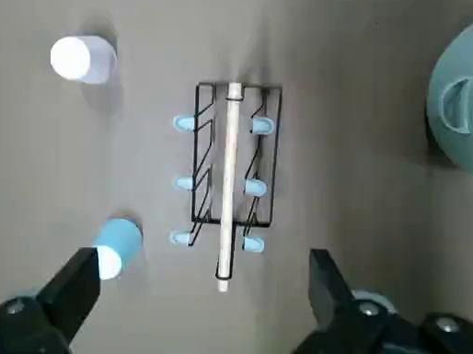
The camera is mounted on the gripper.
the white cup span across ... 6.3 centimetres
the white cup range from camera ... 48.4 centimetres
